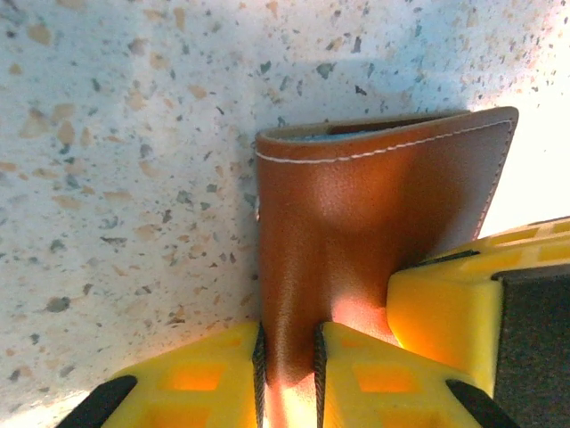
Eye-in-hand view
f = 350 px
Compare the spot at pixel <495, 53> with the spot at pixel <28, 295>: which one is closer to the camera? Reply in plain English.
=> That's the spot at pixel <28, 295>.
Say whether the spot at pixel <197, 102> sits closer to the lens than the spot at pixel <521, 37> does.
=> Yes.
How far apart, point to point, are the spot at pixel <28, 295> and the spot at pixel <521, 37>? Answer in cm. Reply in plain English.
=> Straight line: 14.8 centimeters.
